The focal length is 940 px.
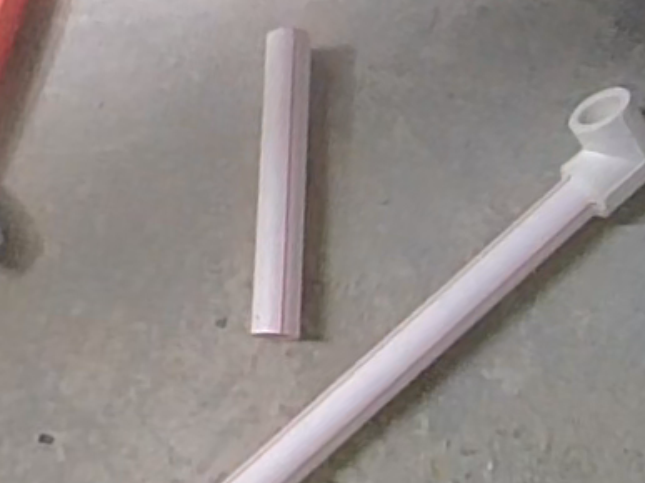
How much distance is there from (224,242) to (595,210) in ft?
0.537

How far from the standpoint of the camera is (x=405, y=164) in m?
0.429

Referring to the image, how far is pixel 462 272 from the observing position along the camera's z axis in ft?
1.313

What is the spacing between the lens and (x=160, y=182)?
433 mm

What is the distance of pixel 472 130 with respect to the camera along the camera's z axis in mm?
427

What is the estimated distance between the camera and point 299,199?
41.4 centimetres

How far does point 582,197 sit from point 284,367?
147mm

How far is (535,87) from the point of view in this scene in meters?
0.426

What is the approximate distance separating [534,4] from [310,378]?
203 millimetres

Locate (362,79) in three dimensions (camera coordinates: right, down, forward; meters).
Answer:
(0.019, -0.077, 0.439)

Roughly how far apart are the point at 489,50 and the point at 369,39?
0.188ft

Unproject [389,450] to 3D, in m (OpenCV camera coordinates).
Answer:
(0.029, 0.087, 0.401)

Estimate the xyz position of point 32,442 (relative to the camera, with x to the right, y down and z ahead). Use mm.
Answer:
(-119, 83, 419)

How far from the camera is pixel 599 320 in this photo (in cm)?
40.4

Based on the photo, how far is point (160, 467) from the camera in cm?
40.8

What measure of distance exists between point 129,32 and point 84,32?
2.1cm

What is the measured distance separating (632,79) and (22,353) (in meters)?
0.299

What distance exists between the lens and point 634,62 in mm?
424
